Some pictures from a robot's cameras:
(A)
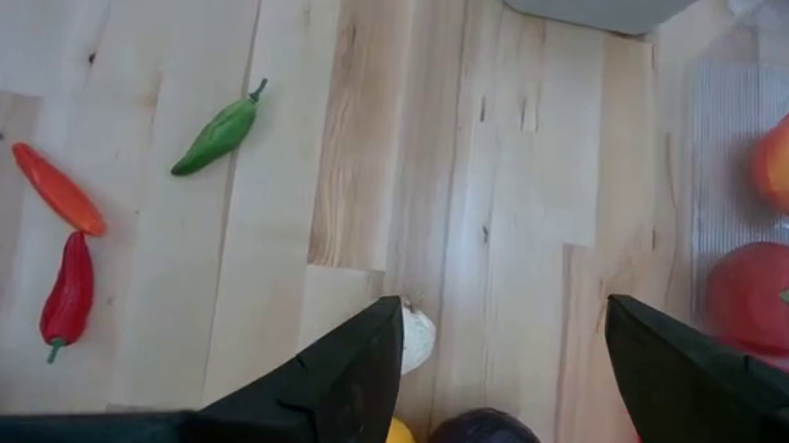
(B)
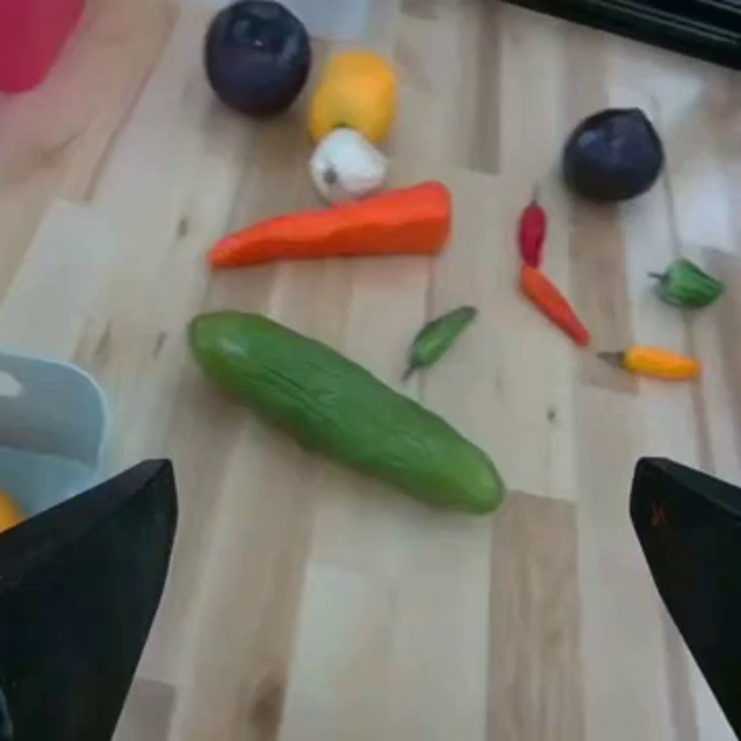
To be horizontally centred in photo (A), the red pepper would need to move right.
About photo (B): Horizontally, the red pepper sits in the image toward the right.
